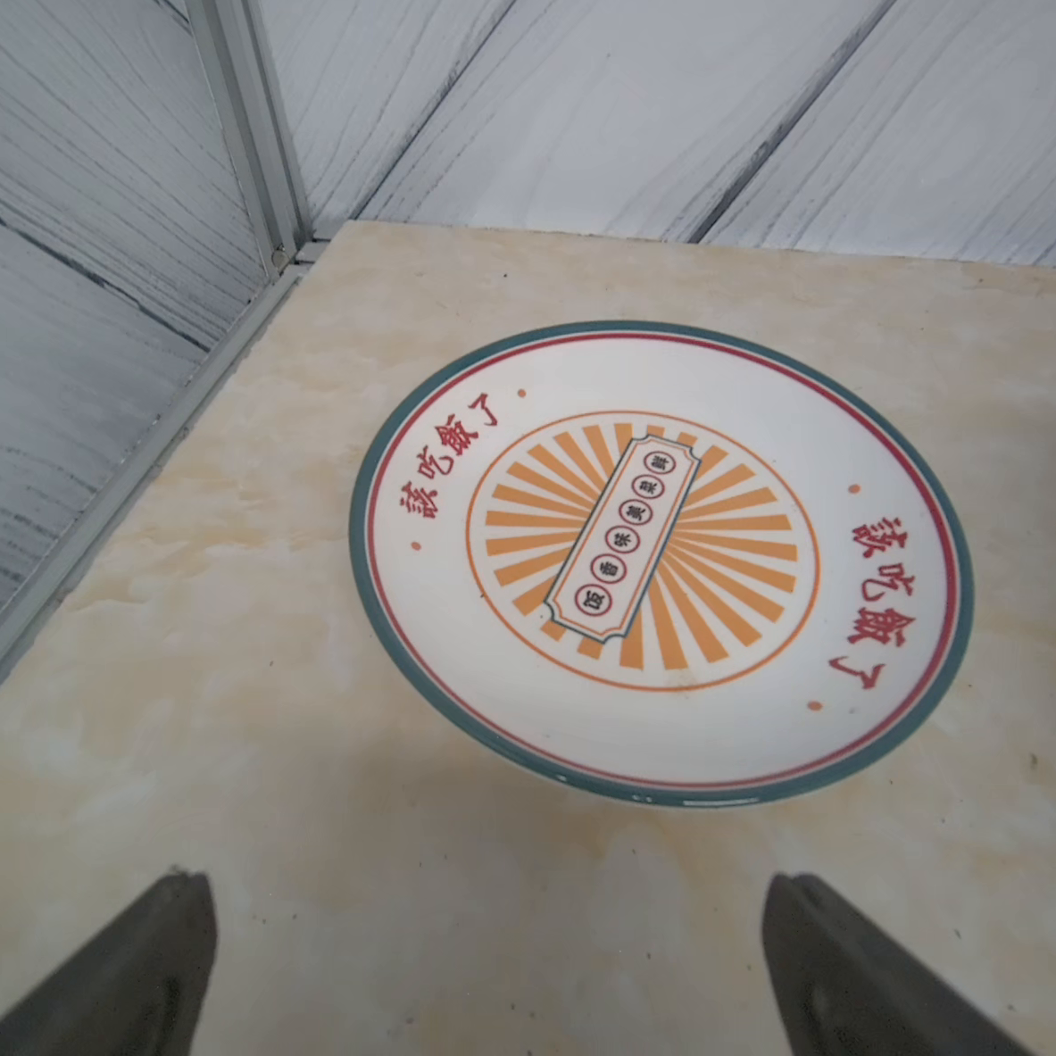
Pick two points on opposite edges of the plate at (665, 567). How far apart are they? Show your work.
Physical size: about 18.4 cm
Opposite edges: (355, 487), (964, 640)
Size in pixels = sqrt((964 - 355)^2 + (640 - 487)^2) = 628 px
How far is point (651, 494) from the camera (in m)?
0.22
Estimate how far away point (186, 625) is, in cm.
19.8
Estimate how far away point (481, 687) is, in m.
0.16
